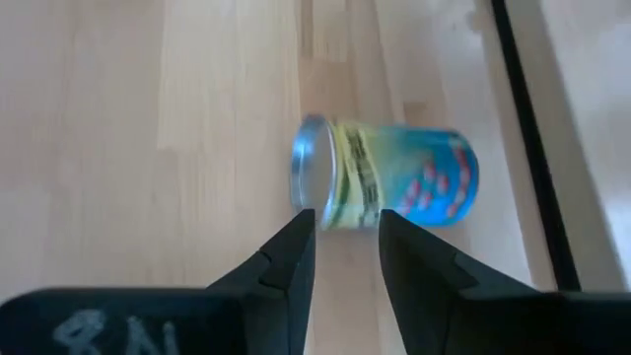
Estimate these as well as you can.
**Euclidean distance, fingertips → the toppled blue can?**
6.2 cm

